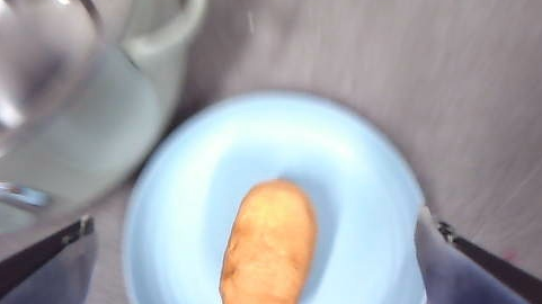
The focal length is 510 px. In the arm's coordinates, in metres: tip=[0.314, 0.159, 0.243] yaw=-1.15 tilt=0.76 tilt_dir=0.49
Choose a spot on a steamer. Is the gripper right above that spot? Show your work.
Steamer: at (115, 123)
Spot straight below the gripper: (274, 290)
Error right in the picture ≈ -0.093 m
Error up in the picture ≈ 0.091 m
Picture right, in the arm's axes = (cos(yaw), sin(yaw)) = (cos(-1.15), sin(-1.15)) = (0.408, -0.913)
Picture up, in the arm's axes = (-sin(yaw), cos(yaw)) = (0.913, 0.408)
Move = error right × picture right + error up × picture up = -0.093 × (0.408, -0.913) + 0.091 × (0.913, 0.408) = (0.045, 0.122) m
New position = tip + move = (0.314, 0.159) + (0.045, 0.122) = (0.359, 0.281) m
Distance to move = √(0.045² + 0.122²) = 0.130 m
Lined up (within 0.02 m)? 0.130 ≥ 0.02, so no
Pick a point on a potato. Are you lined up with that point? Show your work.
Potato: at (268, 253)
Spot straight below the gripper: (274, 290)
Error right in the picture ≈ -0.003 m
Error up in the picture ≈ 0.020 m
Picture right, in the arm's axes = (cos(yaw), sin(yaw)) = (cos(-1.15), sin(-1.15)) = (0.408, -0.913)
Picture up, in the arm's axes = (-sin(yaw), cos(yaw)) = (0.913, 0.408)
Move = error right × picture right + error up × picture up = -0.003 × (0.408, -0.913) + 0.020 × (0.913, 0.408) = (0.017, 0.011) m
New position = tip + move = (0.314, 0.159) + (0.017, 0.011) = (0.331, 0.170) m
Distance to move = √(0.017² + 0.011²) = 0.02025 m
Lined up (within 0.02 m)? 0.02025 ≥ 0.02, so no
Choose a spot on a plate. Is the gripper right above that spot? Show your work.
Plate: at (373, 202)
Spot straight below the gripper: (274, 290)
Error right in the picture ≈ 0.068 m
Error up in the picture ≈ 0.064 m
Picture right, in the arm's axes = (cos(yaw), sin(yaw)) = (cos(-1.15), sin(-1.15)) = (0.408, -0.913)
Picture up, in the arm's axes = (-sin(yaw), cos(yaw)) = (0.913, 0.408)
Move = error right × picture right + error up × picture up = 0.068 × (0.408, -0.913) + 0.064 × (0.913, 0.408) = (0.086, -0.036) m
New position = tip + move = (0.314, 0.159) + (0.086, -0.036) = (0.400, 0.123) m
Distance to move = √(0.086² + (-0.036)²) = 0.093 m
Lined up (within 0.02 m)? 0.093 ≥ 0.02, so no
